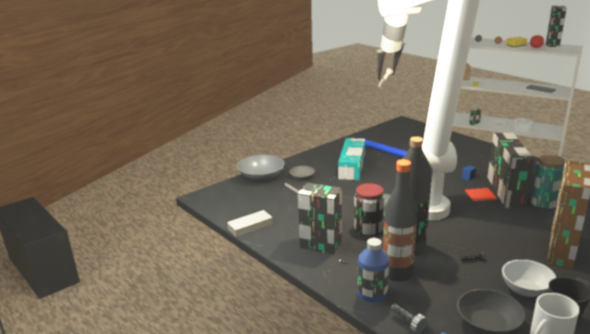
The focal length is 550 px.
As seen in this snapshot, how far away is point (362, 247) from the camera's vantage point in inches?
58.07

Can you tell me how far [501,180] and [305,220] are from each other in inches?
25.94

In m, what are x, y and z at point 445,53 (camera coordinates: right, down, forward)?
(0.370, -0.280, 1.361)

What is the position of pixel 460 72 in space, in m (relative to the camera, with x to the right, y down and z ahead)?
(0.413, -0.236, 1.379)

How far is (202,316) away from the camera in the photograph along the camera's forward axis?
2540 mm

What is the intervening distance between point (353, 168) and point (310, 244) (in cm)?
44.8

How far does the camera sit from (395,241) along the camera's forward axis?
4.220ft

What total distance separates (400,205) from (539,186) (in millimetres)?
596

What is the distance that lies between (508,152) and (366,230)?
499mm

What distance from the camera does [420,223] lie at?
1.388 m

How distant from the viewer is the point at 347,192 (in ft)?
5.799

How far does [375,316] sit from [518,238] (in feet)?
1.727

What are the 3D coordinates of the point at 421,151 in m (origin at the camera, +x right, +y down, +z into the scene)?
(0.307, -0.038, 1.337)

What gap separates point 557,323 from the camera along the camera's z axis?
1056 millimetres

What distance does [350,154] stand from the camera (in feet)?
6.190

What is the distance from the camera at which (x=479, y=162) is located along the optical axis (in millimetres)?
1944

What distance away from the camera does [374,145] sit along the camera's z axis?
2.069m
